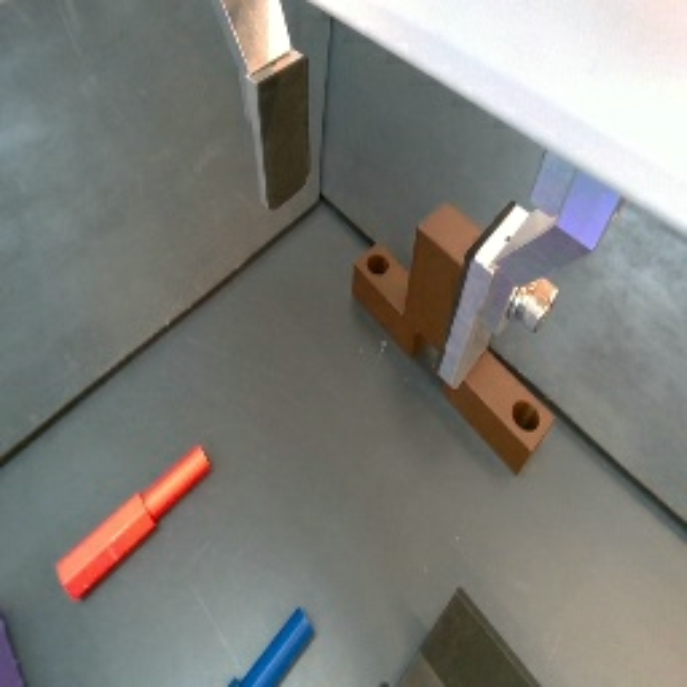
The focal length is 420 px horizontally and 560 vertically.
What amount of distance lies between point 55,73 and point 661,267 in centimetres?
44.9

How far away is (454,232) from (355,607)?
194 mm

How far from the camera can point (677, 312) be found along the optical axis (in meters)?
0.286

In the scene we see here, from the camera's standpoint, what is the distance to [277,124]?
157 mm

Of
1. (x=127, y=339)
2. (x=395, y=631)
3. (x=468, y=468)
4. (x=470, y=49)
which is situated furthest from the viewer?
(x=127, y=339)

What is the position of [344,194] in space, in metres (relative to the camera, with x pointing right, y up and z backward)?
(0.010, 0.116, -0.429)

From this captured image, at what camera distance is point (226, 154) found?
1.258 feet

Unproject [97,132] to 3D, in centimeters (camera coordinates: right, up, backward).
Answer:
(-18.6, 12.6, -32.6)

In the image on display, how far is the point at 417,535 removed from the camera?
287 millimetres

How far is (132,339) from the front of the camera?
35.0cm

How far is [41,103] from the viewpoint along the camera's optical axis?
0.304 m

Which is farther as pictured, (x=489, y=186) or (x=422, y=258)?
(x=489, y=186)

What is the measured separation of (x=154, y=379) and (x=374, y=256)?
201 millimetres

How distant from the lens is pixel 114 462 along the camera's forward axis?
0.311 meters

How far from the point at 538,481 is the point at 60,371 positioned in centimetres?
36.7

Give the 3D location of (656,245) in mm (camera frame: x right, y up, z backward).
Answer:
(225, 53, -292)

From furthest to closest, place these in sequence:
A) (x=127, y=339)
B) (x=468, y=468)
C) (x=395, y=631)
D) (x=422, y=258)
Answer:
1. (x=127, y=339)
2. (x=468, y=468)
3. (x=422, y=258)
4. (x=395, y=631)

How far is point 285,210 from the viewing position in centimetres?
42.0

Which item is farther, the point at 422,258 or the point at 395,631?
the point at 422,258

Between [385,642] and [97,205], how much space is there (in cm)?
31.8

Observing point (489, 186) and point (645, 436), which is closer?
point (645, 436)

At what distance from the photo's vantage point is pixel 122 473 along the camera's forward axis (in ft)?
1.008

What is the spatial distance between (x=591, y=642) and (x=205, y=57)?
440 millimetres
